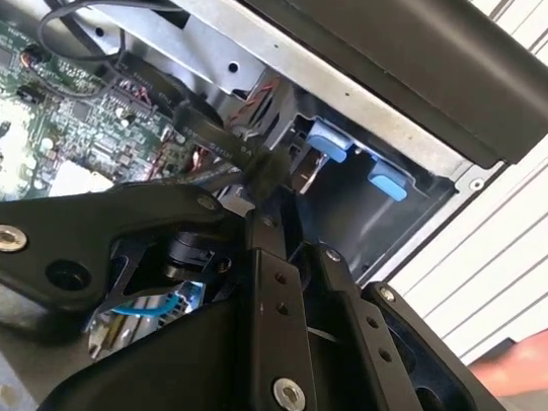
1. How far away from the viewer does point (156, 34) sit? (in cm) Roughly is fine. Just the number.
19
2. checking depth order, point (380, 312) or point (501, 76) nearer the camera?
point (380, 312)
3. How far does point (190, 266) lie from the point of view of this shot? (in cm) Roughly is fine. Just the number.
11
